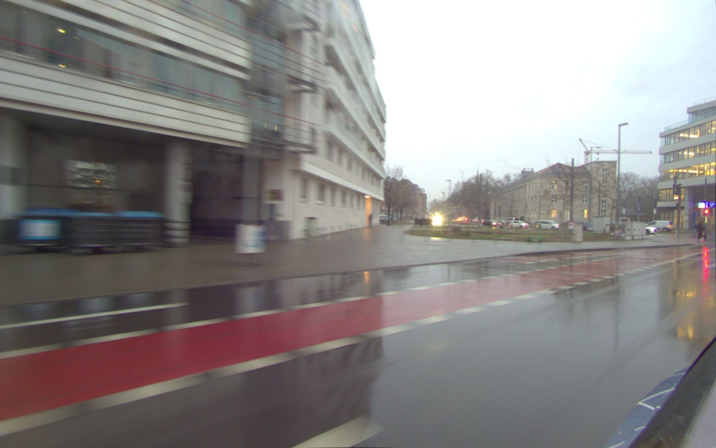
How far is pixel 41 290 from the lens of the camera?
740 cm

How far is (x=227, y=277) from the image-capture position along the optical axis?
9.55 m

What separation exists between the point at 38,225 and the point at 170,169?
467cm

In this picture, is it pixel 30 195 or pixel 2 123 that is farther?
pixel 30 195

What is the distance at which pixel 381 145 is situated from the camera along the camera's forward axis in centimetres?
4999

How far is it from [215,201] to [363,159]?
18.7 m

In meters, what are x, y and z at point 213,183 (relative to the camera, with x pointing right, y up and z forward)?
(-8.29, 2.09, 21.88)

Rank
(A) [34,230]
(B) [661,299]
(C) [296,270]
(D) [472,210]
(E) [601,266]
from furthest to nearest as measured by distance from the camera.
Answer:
(D) [472,210] → (E) [601,266] → (A) [34,230] → (C) [296,270] → (B) [661,299]

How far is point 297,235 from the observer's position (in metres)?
21.7

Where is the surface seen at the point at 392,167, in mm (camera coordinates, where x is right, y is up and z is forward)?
(7824, 9975, 73056)

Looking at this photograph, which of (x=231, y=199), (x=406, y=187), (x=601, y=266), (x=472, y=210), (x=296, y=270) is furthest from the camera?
(x=406, y=187)

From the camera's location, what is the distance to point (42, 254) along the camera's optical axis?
11588 mm

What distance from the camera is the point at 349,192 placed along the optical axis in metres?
35.9

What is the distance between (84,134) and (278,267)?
10202 millimetres

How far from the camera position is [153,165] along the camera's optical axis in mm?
23056

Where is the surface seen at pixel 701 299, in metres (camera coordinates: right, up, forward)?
(6.97, -1.53, 7.41)

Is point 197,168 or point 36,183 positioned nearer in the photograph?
point 36,183

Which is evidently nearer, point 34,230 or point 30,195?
point 34,230

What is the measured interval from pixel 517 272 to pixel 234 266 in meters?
8.49

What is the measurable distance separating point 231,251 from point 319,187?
529 inches

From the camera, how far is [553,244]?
70.4 ft

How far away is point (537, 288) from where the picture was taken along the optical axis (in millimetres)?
8494

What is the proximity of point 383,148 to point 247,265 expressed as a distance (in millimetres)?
43146
